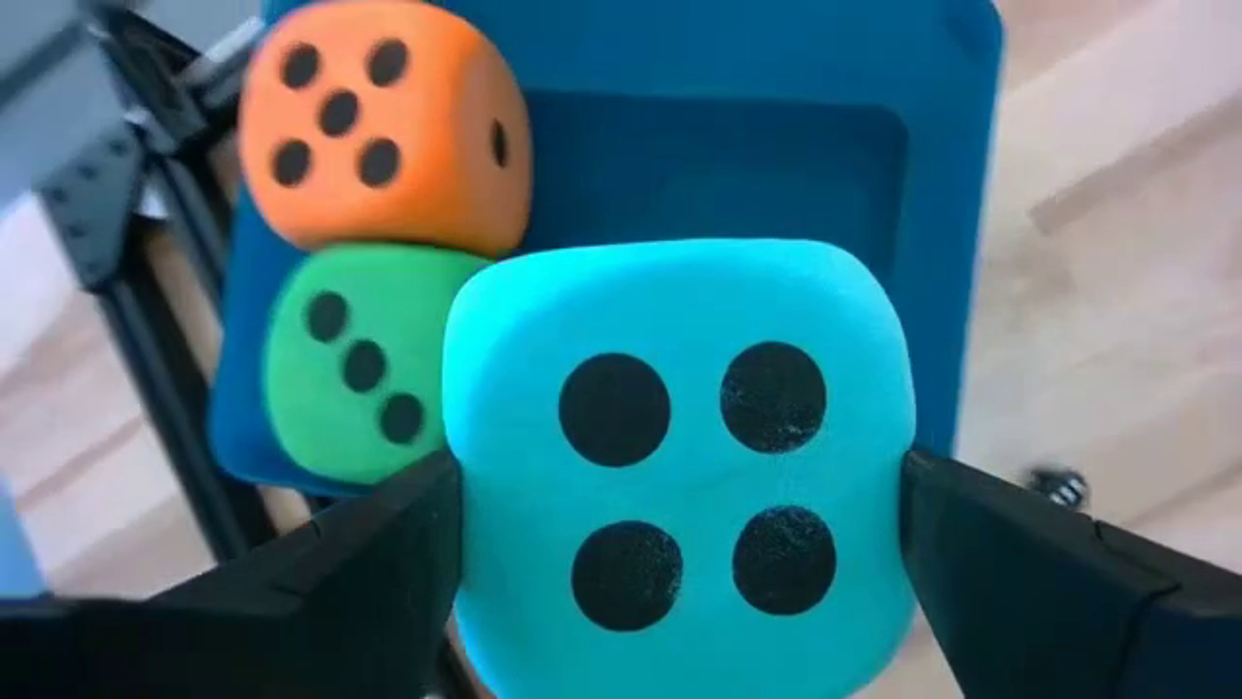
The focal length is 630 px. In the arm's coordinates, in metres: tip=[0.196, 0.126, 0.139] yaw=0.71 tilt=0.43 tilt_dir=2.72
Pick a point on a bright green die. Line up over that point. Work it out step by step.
Bright green die: at (356, 336)
Spot straight below the gripper: (684, 464)
Gap right in the image: about -0.113 m
Gap up in the image: about 0.028 m
Image right, in the arm's axes = (cos(yaw), sin(yaw)) = (cos(0.71), sin(0.71)) = (0.758, 0.652)
Image up, in the arm's axes = (-sin(yaw), cos(yaw)) = (-0.652, 0.758)
Move = gap right * image right + gap up * image up = -0.113 * (0.758, 0.652) + 0.028 * (-0.652, 0.758) = (-0.104, -0.052) m
New position = tip + move = (0.196, 0.126) + (-0.104, -0.052) = (0.092, 0.074) m
Length of the move = sqrt((-0.104)^2 + (-0.052)^2) = 0.116 m
Already lined up (within 0.02 m)? 0.116 >= 0.02, so no
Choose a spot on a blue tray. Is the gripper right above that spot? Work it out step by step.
Blue tray: at (740, 119)
Spot straight below the gripper: (684, 464)
Gap right in the image: about 0.008 m
Gap up in the image: about 0.123 m
Image right, in the arm's axes = (cos(yaw), sin(yaw)) = (cos(0.71), sin(0.71)) = (0.758, 0.652)
Image up, in the arm's axes = (-sin(yaw), cos(yaw)) = (-0.652, 0.758)
Move = gap right * image right + gap up * image up = 0.008 * (0.758, 0.652) + 0.123 * (-0.652, 0.758) = (-0.074, 0.098) m
New position = tip + move = (0.196, 0.126) + (-0.074, 0.098) = (0.122, 0.224) m
Length of the move = sqrt((-0.074)^2 + 0.098^2) = 0.123 m
Lined up (within 0.02 m)? 0.123 >= 0.02, so no
